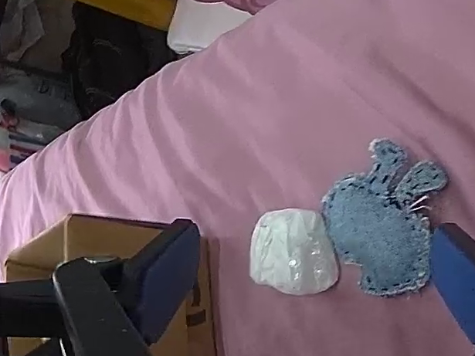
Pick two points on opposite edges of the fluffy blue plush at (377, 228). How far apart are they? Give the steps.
Physical span: about 7.2 cm
Edge pixels: (365, 291), (394, 142)
Apparent span = sqrt((394 - 365)^2 + (291 - 142)^2) = 152 px
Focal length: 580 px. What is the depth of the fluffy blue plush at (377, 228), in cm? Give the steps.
Depth = focal length * physical span / apparent span = 580 * 7.2 / 152 = 27.5 cm
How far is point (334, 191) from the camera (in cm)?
27.9
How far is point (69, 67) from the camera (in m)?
1.397
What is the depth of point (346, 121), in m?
0.296
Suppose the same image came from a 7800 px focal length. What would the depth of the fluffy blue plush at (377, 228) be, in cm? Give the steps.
Depth = focal length * physical span / apparent span = 7800 * 7.2 / 152 = 369.5 cm
